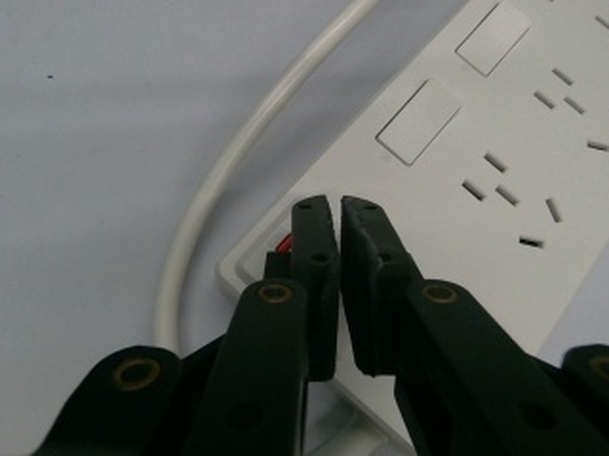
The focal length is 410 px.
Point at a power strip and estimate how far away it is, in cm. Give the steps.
Location: (507, 143)
Opposite edges: (395, 79), (590, 263)
Size in pixels = sqrt((590 - 395)^2 + (263 - 79)^2) = 268 px
Actual size ≈ 8.3 cm
Distance from the camera = focal length * actual size / size in pixels = 410 * 8.3 / 268 = 12.7 cm
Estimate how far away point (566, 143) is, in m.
0.134
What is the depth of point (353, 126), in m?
0.125
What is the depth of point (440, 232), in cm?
12.1
